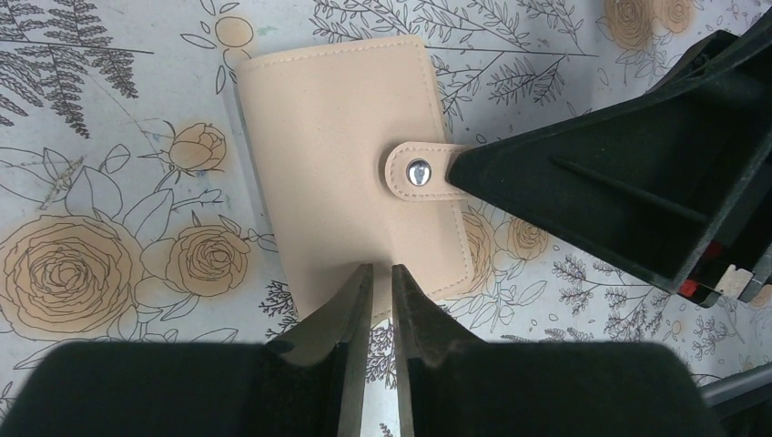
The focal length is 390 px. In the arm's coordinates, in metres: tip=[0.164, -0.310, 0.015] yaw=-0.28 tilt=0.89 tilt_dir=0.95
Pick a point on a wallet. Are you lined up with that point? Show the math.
Wallet: at (341, 105)
Where the gripper would land if it went straight down: (367, 265)
Gap right in the picture ≈ -0.015 m
Gap up in the picture ≈ 0.061 m
Picture right, in the arm's axes = (cos(yaw), sin(yaw)) = (cos(-0.28), sin(-0.28)) = (0.961, -0.276)
Picture up, in the arm's axes = (-sin(yaw), cos(yaw)) = (0.276, 0.961)
Move = gap right * picture right + gap up * picture up = -0.015 * (0.961, -0.276) + 0.061 * (0.276, 0.961) = (0.002, 0.063) m
New position = tip + move = (0.164, -0.310) + (0.002, 0.063) = (0.166, -0.247) m
Distance to move = sqrt(0.002^2 + 0.063^2) = 0.063 m
Lined up (within 0.02 m)? 0.063 >= 0.02, so no
